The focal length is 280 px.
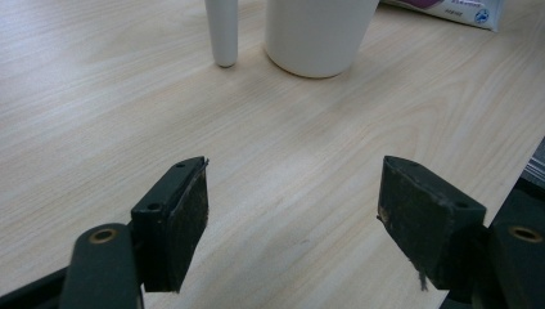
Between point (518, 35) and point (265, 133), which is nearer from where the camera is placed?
point (265, 133)

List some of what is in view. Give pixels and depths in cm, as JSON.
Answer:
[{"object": "cup", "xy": [317, 32], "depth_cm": 17.1}, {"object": "brush handle", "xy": [221, 32], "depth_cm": 17.4}]

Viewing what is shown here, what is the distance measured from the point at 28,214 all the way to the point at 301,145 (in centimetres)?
13.7

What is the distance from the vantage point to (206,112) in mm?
172

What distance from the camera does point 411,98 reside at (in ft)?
0.65

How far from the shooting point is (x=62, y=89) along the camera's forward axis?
0.563 ft

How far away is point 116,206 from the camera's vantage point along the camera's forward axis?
131mm

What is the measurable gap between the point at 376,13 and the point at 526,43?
0.475ft

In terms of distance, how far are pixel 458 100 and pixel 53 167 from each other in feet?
0.85

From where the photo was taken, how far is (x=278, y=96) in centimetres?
18.7

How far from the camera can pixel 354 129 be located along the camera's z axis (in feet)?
0.58

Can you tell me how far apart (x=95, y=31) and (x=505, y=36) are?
366 mm

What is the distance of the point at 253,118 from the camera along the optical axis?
0.568 feet

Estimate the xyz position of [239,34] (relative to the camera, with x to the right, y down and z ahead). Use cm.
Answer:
(-2.7, -9.8, 22.6)

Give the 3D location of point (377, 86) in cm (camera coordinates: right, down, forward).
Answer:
(7.6, -5.0, 20.3)

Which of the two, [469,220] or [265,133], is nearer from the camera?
[469,220]

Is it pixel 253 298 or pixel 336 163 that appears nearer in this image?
pixel 253 298

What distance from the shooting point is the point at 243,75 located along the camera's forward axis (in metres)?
0.20
